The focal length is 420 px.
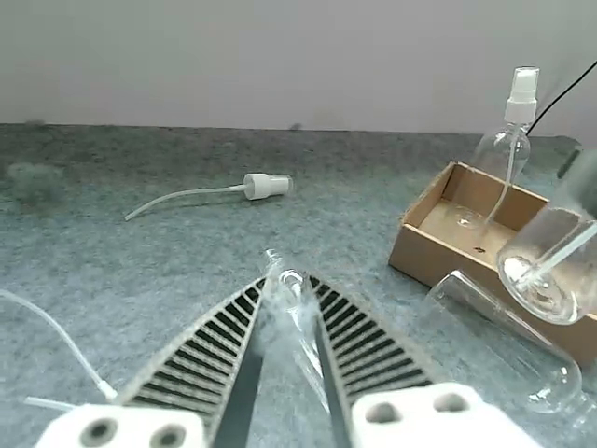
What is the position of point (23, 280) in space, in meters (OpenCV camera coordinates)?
(-0.169, 0.035, 0.259)

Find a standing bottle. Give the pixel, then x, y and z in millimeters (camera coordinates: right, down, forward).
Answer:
(500, 155), at (175, -59, 367)

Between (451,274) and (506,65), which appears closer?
(451,274)

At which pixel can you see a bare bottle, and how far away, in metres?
[507,351], 0.276 metres

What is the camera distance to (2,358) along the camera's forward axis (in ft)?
0.71

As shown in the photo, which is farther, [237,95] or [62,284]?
[237,95]

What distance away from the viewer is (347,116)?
1.727ft

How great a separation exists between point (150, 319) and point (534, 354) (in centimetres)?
23.4

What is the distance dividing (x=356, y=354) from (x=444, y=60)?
51.5 cm

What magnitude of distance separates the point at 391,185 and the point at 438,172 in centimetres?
8.3

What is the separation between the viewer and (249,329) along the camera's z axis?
0.365ft

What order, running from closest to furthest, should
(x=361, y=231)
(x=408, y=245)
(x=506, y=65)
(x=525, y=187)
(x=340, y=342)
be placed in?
(x=340, y=342)
(x=408, y=245)
(x=361, y=231)
(x=525, y=187)
(x=506, y=65)

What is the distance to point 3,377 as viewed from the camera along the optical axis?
20.9 cm

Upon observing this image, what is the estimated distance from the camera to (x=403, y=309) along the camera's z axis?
0.30 meters

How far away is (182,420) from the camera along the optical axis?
7.4cm

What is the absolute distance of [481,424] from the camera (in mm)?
72

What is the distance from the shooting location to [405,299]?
312 mm

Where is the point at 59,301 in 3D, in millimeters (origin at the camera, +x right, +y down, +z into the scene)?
(-143, 47, 251)

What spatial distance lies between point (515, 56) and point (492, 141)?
0.883 ft
